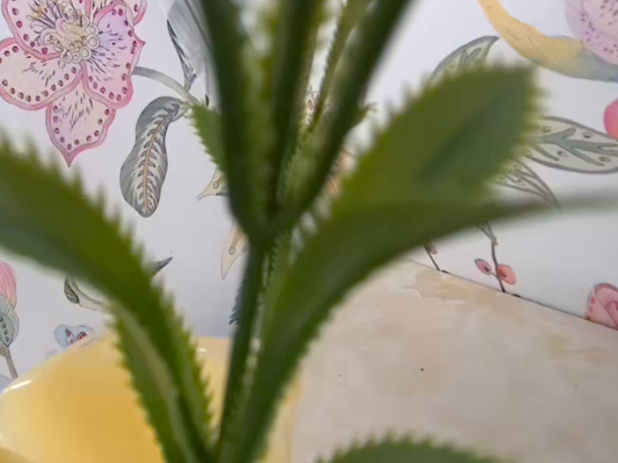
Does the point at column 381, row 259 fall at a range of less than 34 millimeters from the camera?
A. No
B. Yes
A
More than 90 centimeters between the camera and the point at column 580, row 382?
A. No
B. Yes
A
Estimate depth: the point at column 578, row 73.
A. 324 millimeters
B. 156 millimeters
A
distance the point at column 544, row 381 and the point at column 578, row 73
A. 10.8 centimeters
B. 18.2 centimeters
B
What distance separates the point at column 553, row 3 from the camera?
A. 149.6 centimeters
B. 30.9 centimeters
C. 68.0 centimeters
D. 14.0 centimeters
B
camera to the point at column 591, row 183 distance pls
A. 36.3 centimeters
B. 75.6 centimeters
A
